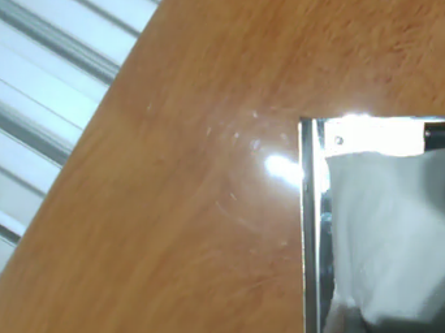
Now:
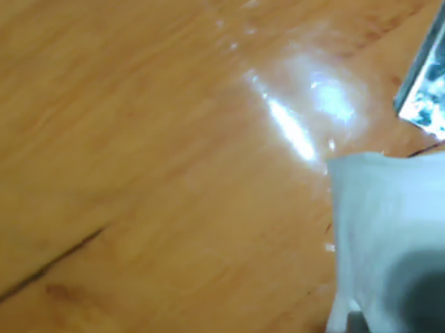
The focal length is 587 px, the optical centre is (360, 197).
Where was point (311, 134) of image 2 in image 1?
out of view
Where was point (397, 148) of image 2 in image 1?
out of view
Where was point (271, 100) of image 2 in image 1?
out of view
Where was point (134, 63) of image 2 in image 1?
out of view
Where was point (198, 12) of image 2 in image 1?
out of view
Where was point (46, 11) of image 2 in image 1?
out of view
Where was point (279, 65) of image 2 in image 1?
out of view
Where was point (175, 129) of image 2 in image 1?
out of view
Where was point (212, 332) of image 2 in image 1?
out of view
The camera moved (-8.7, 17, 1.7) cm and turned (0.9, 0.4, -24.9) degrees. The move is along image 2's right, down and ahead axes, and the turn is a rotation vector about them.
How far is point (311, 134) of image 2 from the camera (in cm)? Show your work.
Match in image 1: out of view, so can't triangulate
Estimated depth ~ 26.8 cm
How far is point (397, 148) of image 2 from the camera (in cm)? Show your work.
Match in image 1: out of view, so can't triangulate
Estimated depth ~ 26.8 cm
